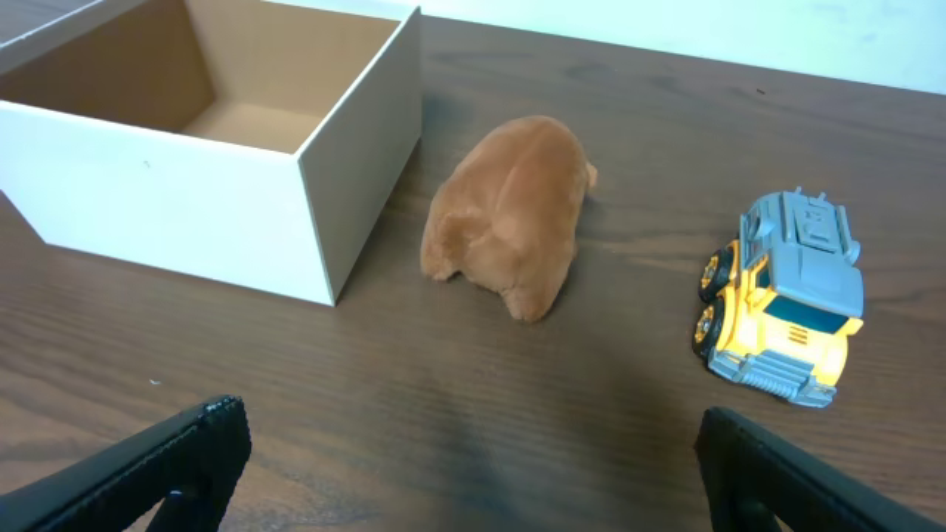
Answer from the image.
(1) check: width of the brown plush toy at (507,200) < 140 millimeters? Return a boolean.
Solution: true
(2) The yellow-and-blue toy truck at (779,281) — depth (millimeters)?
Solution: approximately 220 millimeters
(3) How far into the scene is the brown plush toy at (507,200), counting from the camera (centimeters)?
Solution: approximately 23.3 centimeters
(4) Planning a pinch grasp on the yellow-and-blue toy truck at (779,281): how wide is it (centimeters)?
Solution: approximately 8.5 centimeters
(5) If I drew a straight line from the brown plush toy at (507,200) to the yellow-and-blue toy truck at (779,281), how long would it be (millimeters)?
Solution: approximately 132 millimeters
